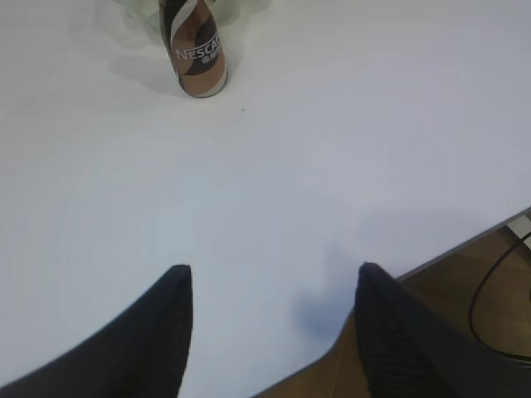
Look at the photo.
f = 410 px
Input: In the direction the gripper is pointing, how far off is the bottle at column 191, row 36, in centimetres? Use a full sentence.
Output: The along-axis distance from the fingertips to the bottle at column 191, row 36 works out to 32 cm.
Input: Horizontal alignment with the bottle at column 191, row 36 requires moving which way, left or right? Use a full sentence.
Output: To center on the bottle at column 191, row 36, the arm must translate left.
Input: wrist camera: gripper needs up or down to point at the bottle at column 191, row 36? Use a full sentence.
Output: In the gripper's camera frame, the direction toward the bottle at column 191, row 36 is up.
